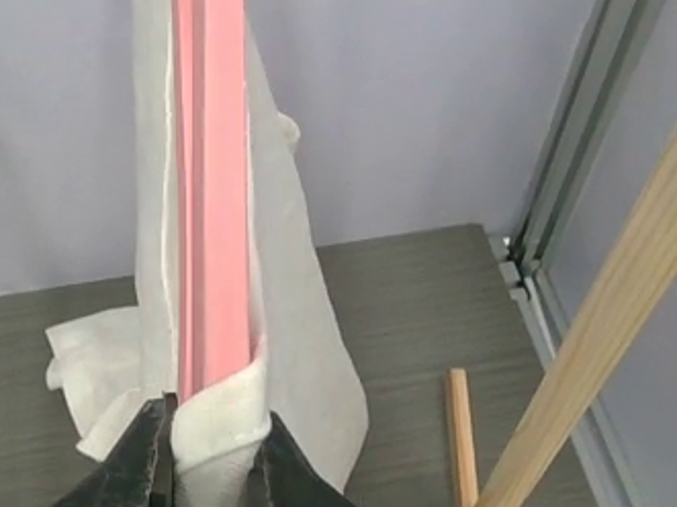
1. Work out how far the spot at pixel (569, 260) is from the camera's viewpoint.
~72.3 cm
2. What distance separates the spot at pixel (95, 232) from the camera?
~65.1 cm
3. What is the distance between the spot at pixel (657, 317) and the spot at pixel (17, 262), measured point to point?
~50.2 cm
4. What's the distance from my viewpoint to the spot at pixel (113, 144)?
~58.5 cm
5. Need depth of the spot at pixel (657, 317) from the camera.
~59.3 cm
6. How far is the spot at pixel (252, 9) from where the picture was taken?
~53.1 cm
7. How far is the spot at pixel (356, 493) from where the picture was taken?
~58.7 cm
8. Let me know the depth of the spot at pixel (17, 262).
~65.8 cm
